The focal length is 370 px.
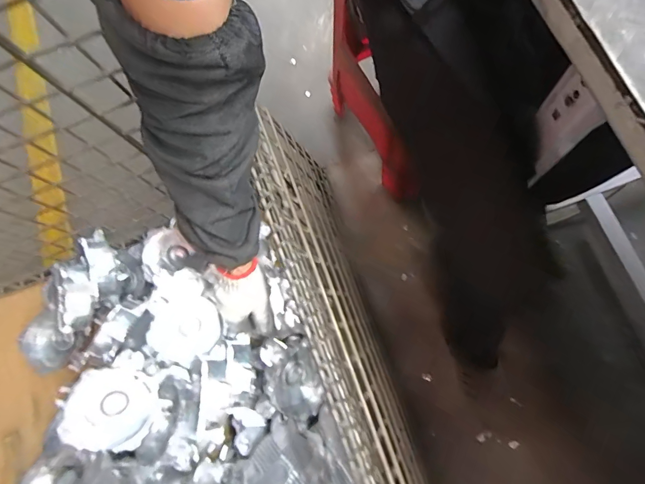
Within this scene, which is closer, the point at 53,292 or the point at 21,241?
the point at 21,241

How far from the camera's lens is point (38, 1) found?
1.194 ft

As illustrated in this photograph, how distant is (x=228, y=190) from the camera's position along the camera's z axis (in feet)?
1.30

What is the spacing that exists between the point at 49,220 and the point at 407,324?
84.8cm

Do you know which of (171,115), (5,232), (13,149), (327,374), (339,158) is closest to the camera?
(171,115)

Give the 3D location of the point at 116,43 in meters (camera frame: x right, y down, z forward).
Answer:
(-0.153, -0.149, 0.291)

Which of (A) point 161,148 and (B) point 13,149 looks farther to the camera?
(B) point 13,149

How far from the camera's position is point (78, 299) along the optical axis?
707mm

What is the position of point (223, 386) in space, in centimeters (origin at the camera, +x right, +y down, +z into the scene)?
(-15.9, 23.6, 61.8)

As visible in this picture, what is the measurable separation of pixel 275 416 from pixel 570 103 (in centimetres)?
60.8

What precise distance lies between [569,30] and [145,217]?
0.78 m

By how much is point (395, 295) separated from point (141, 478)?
0.72 metres

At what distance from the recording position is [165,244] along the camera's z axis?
86.0 centimetres

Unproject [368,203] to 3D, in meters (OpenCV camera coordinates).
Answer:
(0.129, -0.104, 0.989)

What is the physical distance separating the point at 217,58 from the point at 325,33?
1009mm

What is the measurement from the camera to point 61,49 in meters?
0.41

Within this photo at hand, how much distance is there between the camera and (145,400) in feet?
2.24

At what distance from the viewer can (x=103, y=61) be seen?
436 mm

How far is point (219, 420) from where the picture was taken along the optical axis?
62.4 centimetres

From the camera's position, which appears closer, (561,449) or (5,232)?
(5,232)

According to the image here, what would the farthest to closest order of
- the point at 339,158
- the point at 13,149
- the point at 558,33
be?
1. the point at 339,158
2. the point at 13,149
3. the point at 558,33

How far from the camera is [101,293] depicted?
0.73 metres

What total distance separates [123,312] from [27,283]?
1.322ft
